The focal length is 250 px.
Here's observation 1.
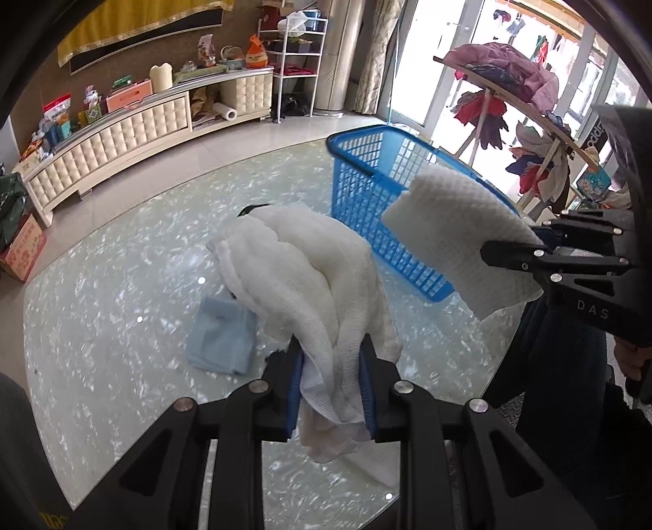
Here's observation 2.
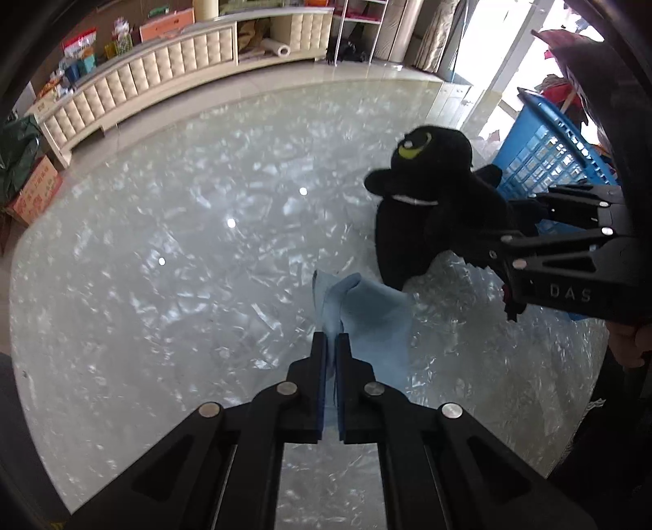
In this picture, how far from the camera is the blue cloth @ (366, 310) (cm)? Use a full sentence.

From where the picture was taken, the blue cloth @ (366, 310) is about 14.6 cm away.

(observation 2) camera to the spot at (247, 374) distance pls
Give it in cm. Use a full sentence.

Seen from the camera, the spot at (247, 374) lies at a depth of 14.1 cm.

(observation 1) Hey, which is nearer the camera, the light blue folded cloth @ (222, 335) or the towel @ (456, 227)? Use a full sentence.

Measured from the camera, the closer of the light blue folded cloth @ (222, 335) and the towel @ (456, 227) is the towel.

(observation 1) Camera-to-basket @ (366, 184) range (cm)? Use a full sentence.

The distance from the camera to the basket @ (366, 184) is 27.3 cm.

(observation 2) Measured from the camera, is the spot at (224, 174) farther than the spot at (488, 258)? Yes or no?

yes

